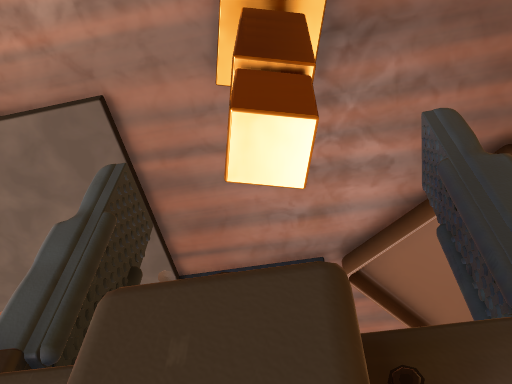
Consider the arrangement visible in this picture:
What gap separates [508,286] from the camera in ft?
0.29

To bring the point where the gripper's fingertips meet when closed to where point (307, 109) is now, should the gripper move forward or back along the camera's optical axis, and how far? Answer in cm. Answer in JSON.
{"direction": "forward", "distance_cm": 7.9}

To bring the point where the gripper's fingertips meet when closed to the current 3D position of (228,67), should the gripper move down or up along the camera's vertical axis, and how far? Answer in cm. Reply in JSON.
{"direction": "up", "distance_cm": 10.7}

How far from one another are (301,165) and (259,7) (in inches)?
8.21

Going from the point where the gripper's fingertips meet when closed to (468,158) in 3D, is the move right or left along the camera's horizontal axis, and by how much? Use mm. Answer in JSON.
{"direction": "right", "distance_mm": 47}

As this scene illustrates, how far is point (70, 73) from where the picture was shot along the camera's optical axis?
1.522 ft

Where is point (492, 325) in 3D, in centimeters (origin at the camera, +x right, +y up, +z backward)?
(3.4, -1.9, -6.9)

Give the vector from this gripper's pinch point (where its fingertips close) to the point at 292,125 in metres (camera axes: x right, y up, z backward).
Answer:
(0.012, 0.027, -0.077)

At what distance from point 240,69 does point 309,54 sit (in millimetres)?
47

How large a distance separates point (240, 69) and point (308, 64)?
41 millimetres

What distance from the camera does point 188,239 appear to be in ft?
1.92

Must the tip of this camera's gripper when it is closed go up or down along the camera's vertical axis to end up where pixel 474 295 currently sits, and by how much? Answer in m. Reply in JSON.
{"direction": "down", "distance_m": 0.031}

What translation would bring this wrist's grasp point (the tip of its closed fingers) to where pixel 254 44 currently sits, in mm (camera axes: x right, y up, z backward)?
(-7, 86, -137)

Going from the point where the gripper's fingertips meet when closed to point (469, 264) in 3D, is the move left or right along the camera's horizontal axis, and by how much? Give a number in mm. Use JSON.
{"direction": "right", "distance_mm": 46}

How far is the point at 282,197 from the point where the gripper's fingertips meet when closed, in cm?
38.8

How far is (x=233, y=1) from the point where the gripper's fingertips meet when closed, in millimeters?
286

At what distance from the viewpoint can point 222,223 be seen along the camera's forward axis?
0.57 m

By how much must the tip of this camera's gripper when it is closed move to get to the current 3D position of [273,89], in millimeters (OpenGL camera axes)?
(3, 49, -96)

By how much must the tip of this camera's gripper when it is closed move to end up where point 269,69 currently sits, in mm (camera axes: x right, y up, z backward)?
(2, 66, -123)

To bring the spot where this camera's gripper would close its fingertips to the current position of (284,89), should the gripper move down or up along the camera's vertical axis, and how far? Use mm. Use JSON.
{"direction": "up", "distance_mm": 49}
